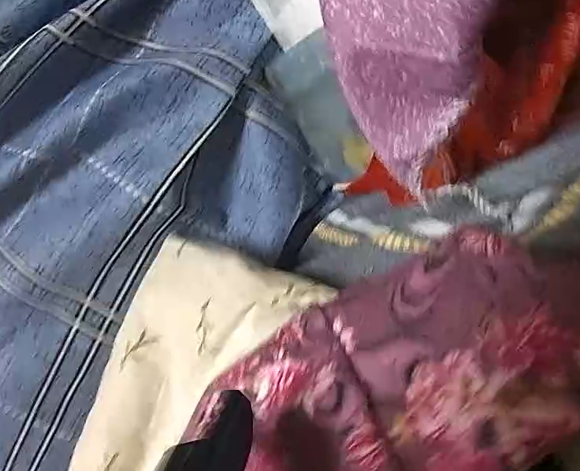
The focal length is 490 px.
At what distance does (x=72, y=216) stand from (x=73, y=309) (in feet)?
0.173

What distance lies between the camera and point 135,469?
0.763 feet

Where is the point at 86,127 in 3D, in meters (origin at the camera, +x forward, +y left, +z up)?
(0.245, 0.113, 0.060)

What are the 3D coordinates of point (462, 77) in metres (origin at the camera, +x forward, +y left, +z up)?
(0.115, -0.044, 0.042)

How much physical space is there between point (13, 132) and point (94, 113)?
0.049m

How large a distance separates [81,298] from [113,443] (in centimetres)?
8.3

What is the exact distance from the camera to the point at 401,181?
0.146 metres

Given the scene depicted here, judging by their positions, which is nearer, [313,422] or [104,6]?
[313,422]

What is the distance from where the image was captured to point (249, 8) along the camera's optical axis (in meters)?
0.258

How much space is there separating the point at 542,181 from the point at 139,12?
224 millimetres

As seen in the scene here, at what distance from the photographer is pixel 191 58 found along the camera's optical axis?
25.3cm

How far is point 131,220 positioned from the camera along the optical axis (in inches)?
10.10

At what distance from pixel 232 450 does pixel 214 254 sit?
139 mm

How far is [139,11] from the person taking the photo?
245mm

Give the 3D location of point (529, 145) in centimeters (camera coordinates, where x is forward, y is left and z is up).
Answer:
(15.9, -8.6, 3.4)

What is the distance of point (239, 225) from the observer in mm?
268

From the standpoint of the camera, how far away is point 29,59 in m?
0.222

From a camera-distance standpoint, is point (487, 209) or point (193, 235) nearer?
point (487, 209)

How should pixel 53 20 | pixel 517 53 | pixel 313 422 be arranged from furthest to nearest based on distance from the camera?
1. pixel 53 20
2. pixel 517 53
3. pixel 313 422

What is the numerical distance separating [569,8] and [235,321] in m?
0.179

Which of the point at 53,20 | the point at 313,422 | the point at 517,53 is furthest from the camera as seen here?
the point at 53,20

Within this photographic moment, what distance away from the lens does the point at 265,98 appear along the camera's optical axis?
10.39 inches
